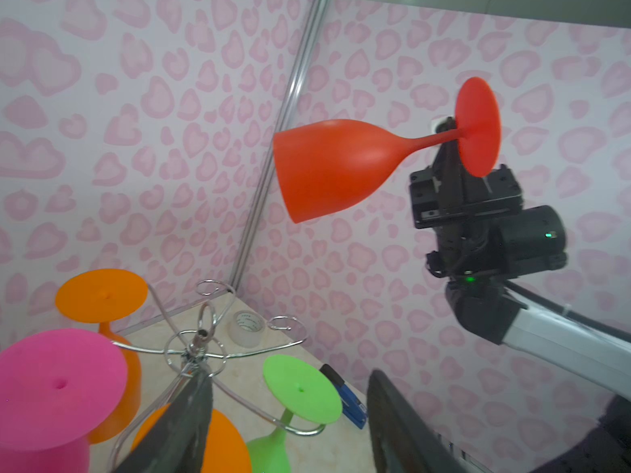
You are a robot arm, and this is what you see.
How wide must the gripper open to fit around the tape roll? Measure in meters.
The tape roll: about 0.10 meters.
Depth of the tape roll from the viewer? Measure in meters.
Somewhere near 0.82 meters.
